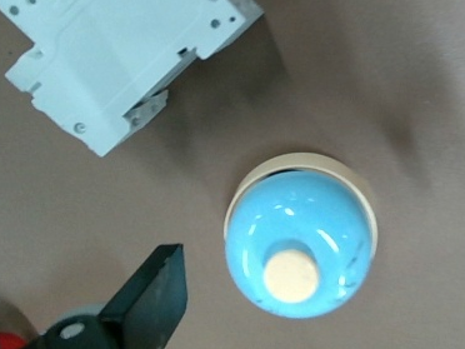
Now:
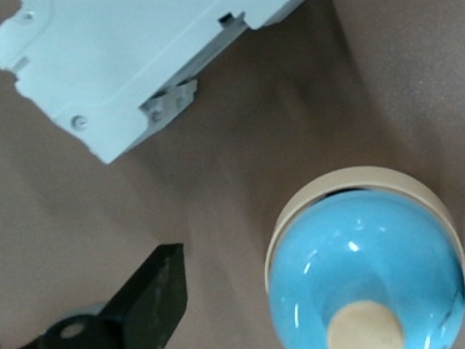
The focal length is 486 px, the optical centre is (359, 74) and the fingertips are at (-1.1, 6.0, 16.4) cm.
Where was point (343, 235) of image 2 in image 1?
[279, 204]
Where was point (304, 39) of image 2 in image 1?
[249, 56]
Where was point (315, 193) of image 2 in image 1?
[262, 173]
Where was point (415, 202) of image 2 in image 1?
[334, 178]
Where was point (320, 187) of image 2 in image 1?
[266, 168]
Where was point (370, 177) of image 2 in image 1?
[302, 161]
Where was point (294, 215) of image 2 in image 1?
[245, 190]
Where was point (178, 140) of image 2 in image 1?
[155, 134]
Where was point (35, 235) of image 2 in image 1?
[48, 210]
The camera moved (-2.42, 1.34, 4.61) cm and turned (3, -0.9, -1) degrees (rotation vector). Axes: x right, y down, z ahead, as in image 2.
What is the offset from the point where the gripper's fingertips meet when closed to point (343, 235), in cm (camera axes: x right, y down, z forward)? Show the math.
In image 1: (279, 204)
Lens distortion: small
Corrected for the turn = (279, 204) rotated by (-3, 0.9, 1) degrees = (283, 230)
Parallax in x = 283 - 343 = -60 px
Pixels from centre = 283 - 359 = -76 px
Depth = (focal length × move right - pixels from centre × move ahead) / parallax = (486 × (-2.42) - (-76) × 4.61) / (-60) = (-1176.12 - (-350.36)) / (-60) = -825.76 / (-60) = 13.8 cm
Right of the camera = (x - centre x) × depth / focal length = (343 - 359) × 13.8 / 486 = -0.5 cm
Down from the camera = (y - centre y) × depth / focal length = (235 - 74) × 13.8 / 486 = 4.6 cm
From the fingertips = (right, down, depth) - fingertips = (-0.5, 4.6, 13.8) - (-1.1, 6.0, 16.4) = (0.6, -1.4, -2.6) cm
Between the fingers? maybe
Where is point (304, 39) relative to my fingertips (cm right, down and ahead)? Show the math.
In image 1: (249, 56)
Lens distortion: small
Corrected for the turn = (249, 56) rotated by (-3, 0.9, 1) degrees = (257, 80)
Parallax in x = 257 - 304 = -47 px
Pixels from centre = 257 - 359 = -102 px
Depth = (focal length × move right - pixels from centre × move ahead) / parallax = (486 × (-2.42) - (-102) × 4.61) / (-47) = (-1176.12 - (-470.22)) / (-47) = -705.9 / (-47) = 15.0 cm
Right of the camera = (x - centre x) × depth / focal length = (304 - 359) × 15.0 / 486 = -1.7 cm
Down from the camera = (y - centre y) × depth / focal length = (39 - 74) × 15.0 / 486 = -1.1 cm
From the fingertips = (right, down, depth) - fingertips = (-1.7, -1.1, 15.0) - (-1.1, 6.0, 16.4) = (-0.6, -7.1, -1.4) cm
Between the fingers? no
